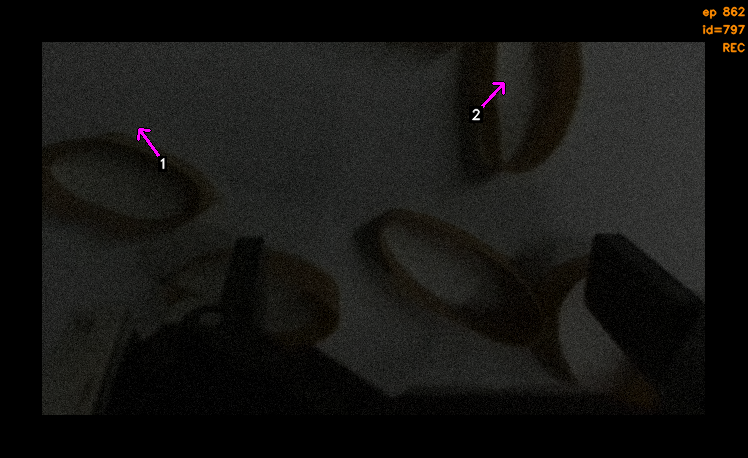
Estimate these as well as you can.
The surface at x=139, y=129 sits 0.169 m from the camera.
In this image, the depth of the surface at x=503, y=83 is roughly 0.166 m.
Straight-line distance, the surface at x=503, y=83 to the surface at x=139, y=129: 0.105 m.
